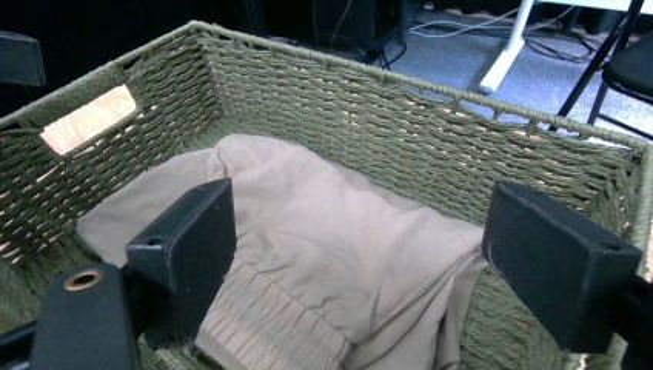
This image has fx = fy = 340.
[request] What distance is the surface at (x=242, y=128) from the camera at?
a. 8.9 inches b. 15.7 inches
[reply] b.
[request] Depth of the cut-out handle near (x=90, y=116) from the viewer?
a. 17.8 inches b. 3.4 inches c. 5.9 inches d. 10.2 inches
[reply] a.
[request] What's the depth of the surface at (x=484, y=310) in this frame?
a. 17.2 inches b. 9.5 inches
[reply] b.
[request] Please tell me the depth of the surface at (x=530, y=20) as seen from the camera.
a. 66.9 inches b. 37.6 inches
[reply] a.
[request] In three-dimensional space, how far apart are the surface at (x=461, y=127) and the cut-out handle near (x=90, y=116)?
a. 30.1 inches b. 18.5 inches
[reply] b.
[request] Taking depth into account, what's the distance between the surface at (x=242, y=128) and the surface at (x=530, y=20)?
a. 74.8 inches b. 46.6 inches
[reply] a.
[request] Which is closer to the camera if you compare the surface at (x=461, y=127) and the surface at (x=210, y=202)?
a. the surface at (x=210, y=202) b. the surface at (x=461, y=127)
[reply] a.
